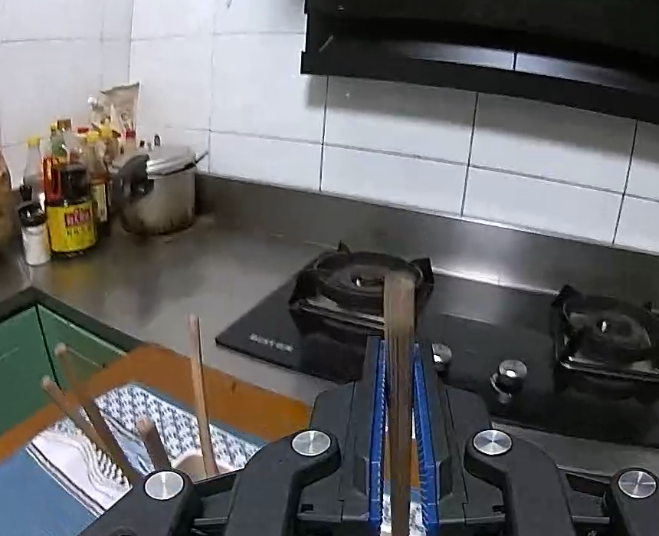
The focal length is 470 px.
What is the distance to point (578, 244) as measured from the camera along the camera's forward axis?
851 mm

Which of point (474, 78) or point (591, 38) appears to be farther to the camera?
point (474, 78)

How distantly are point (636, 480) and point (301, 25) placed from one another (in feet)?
3.522

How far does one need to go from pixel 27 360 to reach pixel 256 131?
744 millimetres

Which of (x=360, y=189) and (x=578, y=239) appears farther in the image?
(x=360, y=189)

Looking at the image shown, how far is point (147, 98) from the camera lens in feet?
3.958

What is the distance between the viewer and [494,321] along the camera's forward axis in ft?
2.576

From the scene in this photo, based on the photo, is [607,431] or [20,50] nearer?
[607,431]

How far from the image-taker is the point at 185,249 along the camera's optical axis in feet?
3.331

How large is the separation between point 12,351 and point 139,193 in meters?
0.444

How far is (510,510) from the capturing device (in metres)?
0.061

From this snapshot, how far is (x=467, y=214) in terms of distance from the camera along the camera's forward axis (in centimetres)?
95.3

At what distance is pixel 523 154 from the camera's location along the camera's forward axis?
2.822 ft

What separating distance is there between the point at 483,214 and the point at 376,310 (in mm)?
346

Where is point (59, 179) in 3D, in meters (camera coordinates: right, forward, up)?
(-0.587, 0.883, 0.175)

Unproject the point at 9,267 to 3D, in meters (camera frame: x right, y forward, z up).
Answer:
(-0.709, 0.864, -0.012)

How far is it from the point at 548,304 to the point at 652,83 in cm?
47.5

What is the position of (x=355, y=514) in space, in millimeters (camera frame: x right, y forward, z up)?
(3, 66, -38)

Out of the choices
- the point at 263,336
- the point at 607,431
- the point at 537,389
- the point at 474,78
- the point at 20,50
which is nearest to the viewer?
the point at 607,431

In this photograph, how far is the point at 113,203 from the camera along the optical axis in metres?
1.076

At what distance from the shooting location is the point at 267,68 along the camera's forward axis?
40.50 inches

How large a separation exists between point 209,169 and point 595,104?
926mm

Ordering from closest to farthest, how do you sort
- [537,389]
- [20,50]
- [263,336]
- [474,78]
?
[537,389]
[263,336]
[474,78]
[20,50]
